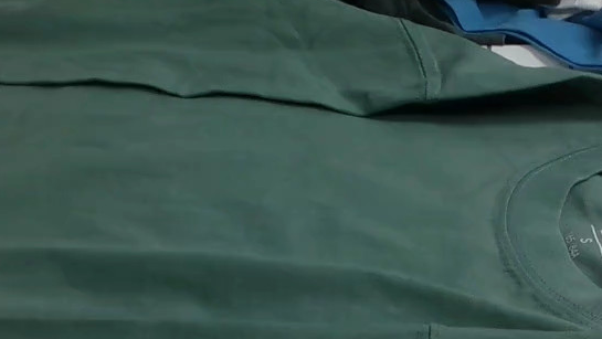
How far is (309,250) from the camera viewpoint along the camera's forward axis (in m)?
0.385

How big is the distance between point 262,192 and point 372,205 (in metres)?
0.046

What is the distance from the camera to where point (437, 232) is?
1.315 ft

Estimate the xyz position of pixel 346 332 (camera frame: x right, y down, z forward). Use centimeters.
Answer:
(1.6, 5.7, 34.8)

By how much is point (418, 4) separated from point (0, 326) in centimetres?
31.8

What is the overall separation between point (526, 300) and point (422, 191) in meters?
0.080

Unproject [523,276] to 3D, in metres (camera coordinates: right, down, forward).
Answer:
(0.085, 0.041, 0.378)

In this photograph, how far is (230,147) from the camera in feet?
1.478

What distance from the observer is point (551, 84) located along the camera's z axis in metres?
0.473

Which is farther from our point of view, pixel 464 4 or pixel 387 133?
pixel 464 4

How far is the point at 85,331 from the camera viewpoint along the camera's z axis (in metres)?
0.354

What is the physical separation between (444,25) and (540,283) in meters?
0.233

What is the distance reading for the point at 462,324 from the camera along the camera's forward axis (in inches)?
13.97

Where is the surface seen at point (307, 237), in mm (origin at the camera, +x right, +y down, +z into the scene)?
(3, 27, 393)

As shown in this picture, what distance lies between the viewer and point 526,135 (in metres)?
0.470

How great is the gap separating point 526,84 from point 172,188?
17.3 cm

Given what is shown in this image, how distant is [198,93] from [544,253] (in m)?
0.188

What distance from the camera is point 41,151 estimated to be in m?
0.444

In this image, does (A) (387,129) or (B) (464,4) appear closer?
(A) (387,129)

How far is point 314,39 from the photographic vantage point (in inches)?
20.54
